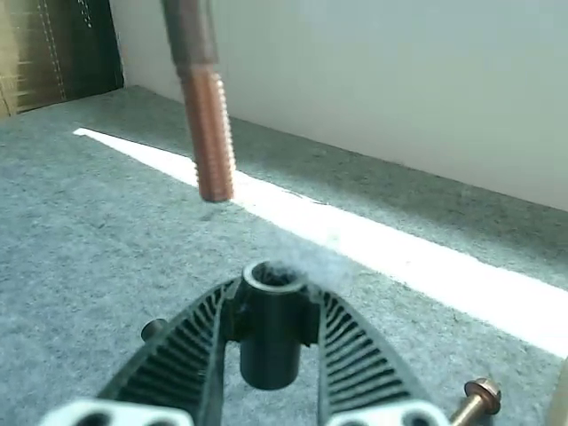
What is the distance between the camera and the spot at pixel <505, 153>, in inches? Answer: 16.6
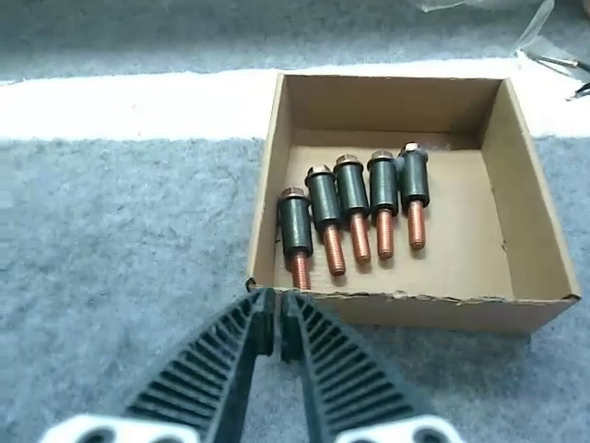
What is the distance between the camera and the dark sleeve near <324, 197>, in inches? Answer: 10.1
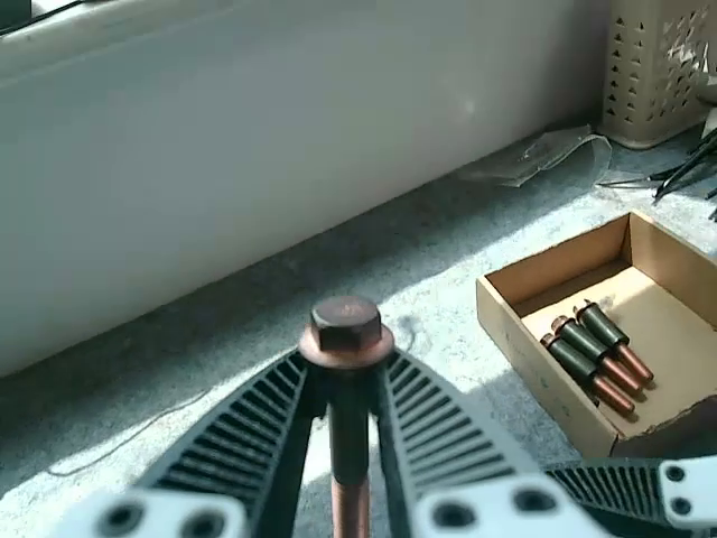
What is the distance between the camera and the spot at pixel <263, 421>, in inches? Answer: 3.9
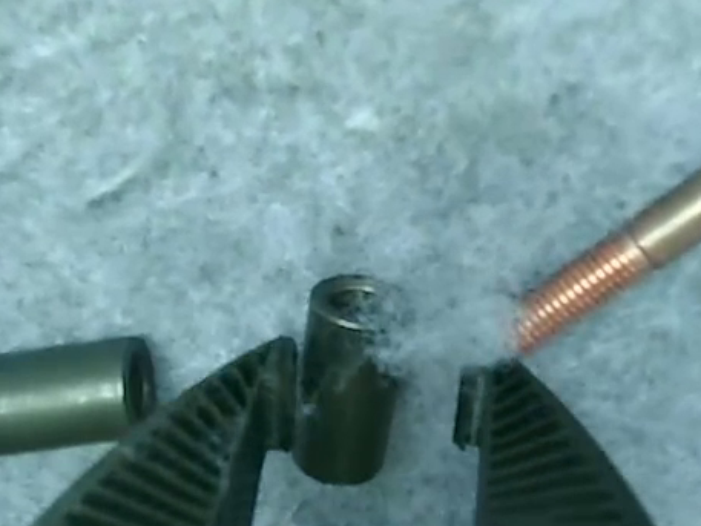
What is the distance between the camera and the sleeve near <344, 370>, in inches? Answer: 4.4
